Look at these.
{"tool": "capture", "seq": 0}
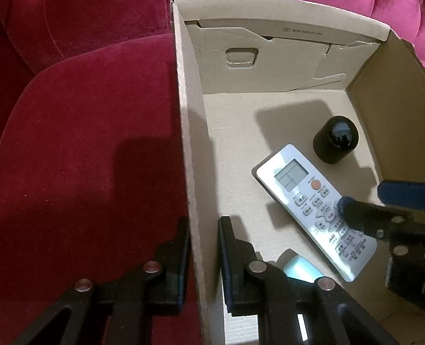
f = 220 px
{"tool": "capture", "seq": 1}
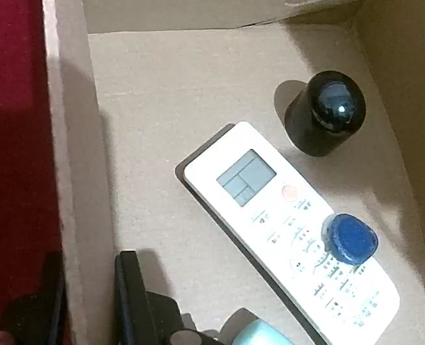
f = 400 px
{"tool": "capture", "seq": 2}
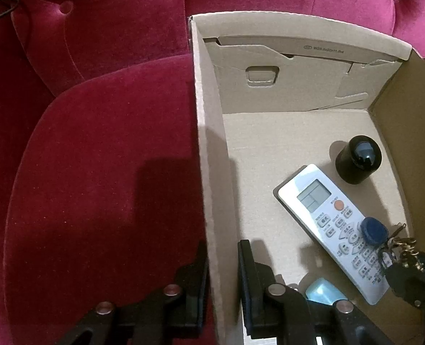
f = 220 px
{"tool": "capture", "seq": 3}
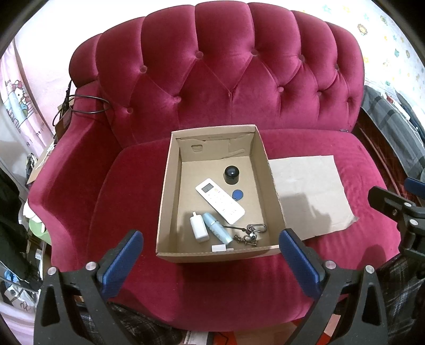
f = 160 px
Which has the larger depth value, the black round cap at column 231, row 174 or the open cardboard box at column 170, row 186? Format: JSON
{"answer": "black round cap"}

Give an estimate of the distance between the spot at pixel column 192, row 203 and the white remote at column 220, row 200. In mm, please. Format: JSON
{"answer_mm": 73}

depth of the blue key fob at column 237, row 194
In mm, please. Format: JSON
{"answer_mm": 403}

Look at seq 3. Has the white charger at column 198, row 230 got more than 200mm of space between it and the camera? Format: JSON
{"answer": true}

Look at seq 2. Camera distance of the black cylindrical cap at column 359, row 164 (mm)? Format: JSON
{"answer_mm": 162}

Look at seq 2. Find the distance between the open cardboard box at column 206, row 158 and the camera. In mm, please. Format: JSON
{"answer_mm": 83}

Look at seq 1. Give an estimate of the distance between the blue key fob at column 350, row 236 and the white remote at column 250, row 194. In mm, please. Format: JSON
{"answer_mm": 54}

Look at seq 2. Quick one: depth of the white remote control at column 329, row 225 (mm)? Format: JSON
{"answer_mm": 156}

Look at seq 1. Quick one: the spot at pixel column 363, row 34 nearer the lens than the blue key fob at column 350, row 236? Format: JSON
{"answer": false}

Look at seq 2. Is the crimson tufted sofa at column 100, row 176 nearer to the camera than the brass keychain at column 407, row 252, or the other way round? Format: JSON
{"answer": "brass keychain"}

